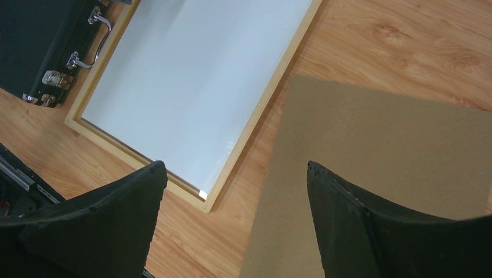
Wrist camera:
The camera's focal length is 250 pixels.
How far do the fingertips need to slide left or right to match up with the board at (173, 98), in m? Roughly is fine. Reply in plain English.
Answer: The left-right offset of the board at (173, 98) with respect to the end effector is 0.12 m to the left.
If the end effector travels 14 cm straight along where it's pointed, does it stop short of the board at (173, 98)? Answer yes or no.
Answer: Yes.
